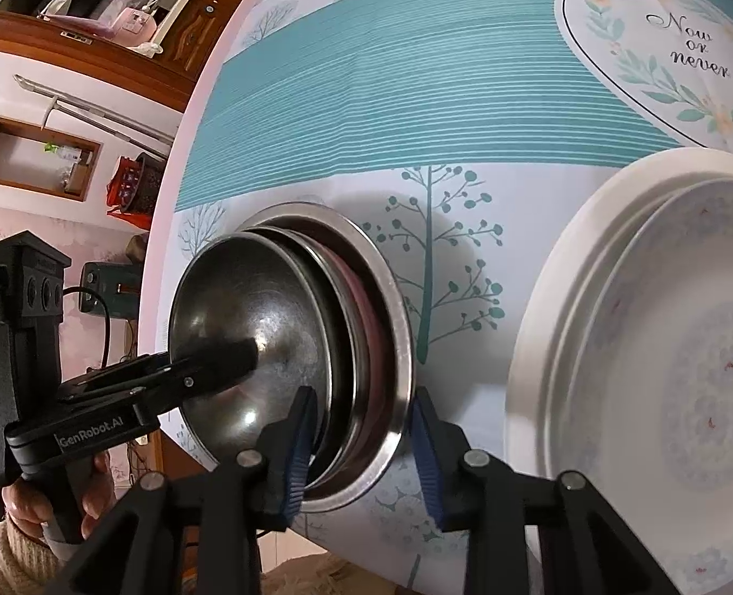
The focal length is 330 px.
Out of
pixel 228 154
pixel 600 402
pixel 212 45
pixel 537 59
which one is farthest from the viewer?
pixel 212 45

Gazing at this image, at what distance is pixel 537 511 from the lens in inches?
2.39

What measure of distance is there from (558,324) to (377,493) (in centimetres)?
13.4

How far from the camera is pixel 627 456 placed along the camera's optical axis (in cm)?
9.7

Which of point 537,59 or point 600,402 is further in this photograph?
point 537,59

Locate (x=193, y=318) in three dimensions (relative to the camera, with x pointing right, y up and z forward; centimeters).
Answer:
(-9.0, -1.0, 15.5)

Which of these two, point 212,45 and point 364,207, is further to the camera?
point 212,45

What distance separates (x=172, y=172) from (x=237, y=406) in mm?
360

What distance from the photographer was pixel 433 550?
5.64 inches

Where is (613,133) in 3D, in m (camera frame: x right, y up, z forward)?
(0.127, 0.086, 0.119)

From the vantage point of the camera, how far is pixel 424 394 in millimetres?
112

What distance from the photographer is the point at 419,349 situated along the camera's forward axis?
165mm

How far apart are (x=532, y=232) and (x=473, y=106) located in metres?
0.08

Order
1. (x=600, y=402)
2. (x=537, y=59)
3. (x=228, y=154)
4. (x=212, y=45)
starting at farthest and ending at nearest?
(x=212, y=45)
(x=228, y=154)
(x=537, y=59)
(x=600, y=402)

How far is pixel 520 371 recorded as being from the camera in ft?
0.39

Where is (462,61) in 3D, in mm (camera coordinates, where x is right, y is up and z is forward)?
(62, 152, 166)

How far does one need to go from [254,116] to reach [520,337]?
0.29 meters

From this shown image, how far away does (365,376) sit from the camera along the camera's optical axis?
114 mm

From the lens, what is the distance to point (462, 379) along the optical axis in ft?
0.50

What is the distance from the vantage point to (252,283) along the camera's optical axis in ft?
0.47

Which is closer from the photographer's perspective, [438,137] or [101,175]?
[438,137]

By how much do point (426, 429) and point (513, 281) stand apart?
0.283 ft

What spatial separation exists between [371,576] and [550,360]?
18.0 centimetres
